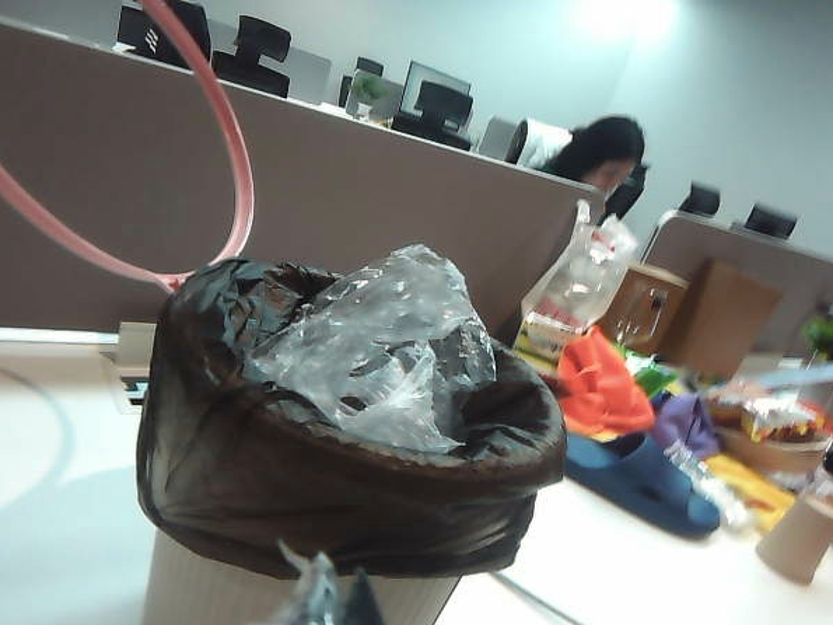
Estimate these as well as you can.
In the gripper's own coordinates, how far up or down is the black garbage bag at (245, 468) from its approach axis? Down by 11.4 cm
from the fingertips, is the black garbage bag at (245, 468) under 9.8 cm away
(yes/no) No
